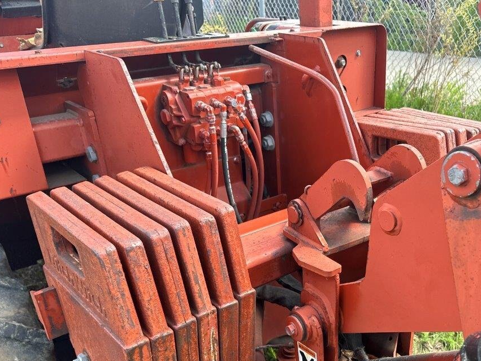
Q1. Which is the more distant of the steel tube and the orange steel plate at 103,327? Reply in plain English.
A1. Looks like the steel tube.

